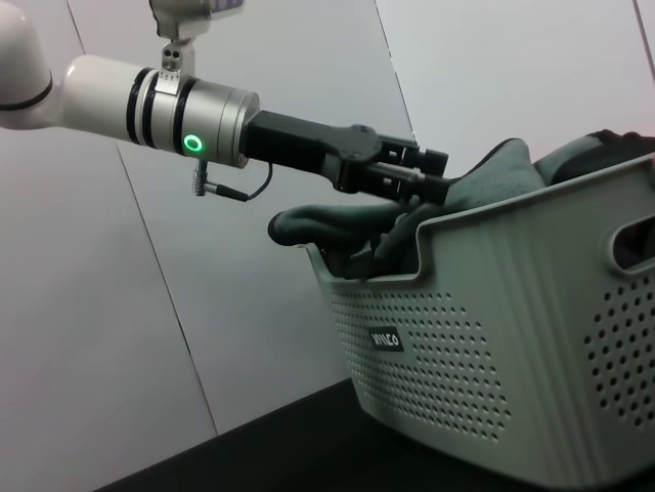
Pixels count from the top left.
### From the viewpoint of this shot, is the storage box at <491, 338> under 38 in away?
Yes.

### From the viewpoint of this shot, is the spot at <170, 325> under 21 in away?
No.

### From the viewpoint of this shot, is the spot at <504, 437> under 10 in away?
No.

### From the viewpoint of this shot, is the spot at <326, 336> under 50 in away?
Yes.

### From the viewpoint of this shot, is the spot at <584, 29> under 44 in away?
Yes.

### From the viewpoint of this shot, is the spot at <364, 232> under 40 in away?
Yes.

